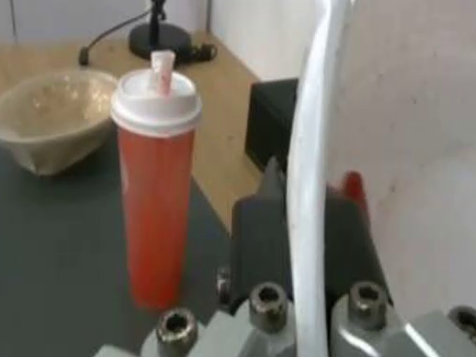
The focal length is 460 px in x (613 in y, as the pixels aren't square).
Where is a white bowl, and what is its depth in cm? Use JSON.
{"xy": [52, 119], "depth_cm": 71.1}
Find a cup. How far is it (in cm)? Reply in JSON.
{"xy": [155, 122], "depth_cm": 41.4}
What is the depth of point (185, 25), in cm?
126.4
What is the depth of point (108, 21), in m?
1.47
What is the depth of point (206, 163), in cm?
75.9
